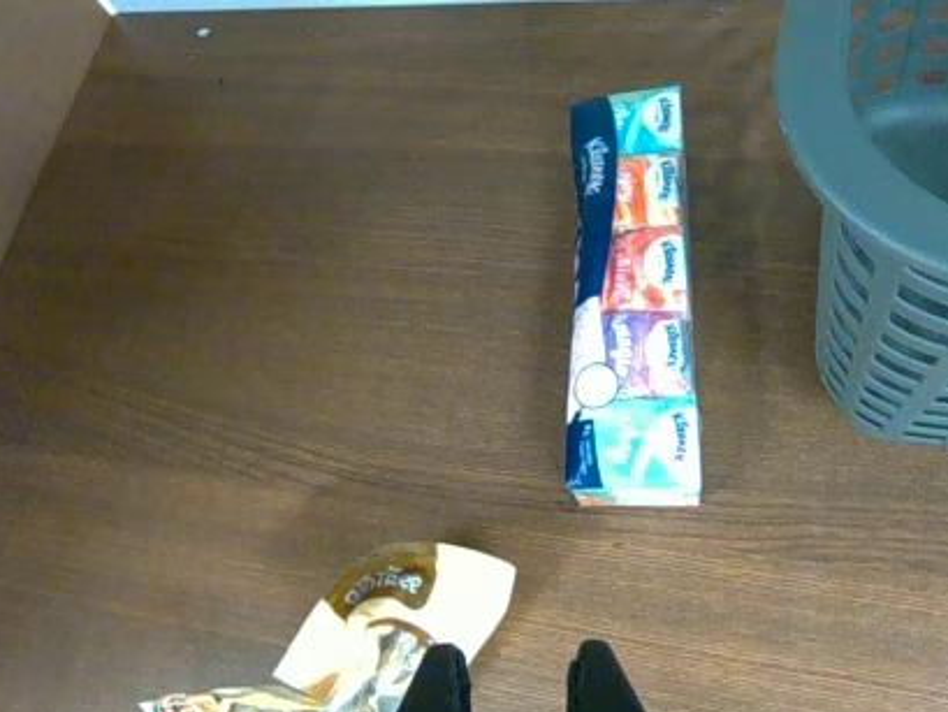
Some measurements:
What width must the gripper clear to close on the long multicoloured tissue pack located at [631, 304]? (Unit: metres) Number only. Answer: 0.067
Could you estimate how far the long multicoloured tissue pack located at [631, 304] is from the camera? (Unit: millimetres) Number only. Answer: 442
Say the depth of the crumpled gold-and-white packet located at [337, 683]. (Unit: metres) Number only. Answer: 0.414
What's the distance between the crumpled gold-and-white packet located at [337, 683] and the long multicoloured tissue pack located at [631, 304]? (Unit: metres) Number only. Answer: 0.270
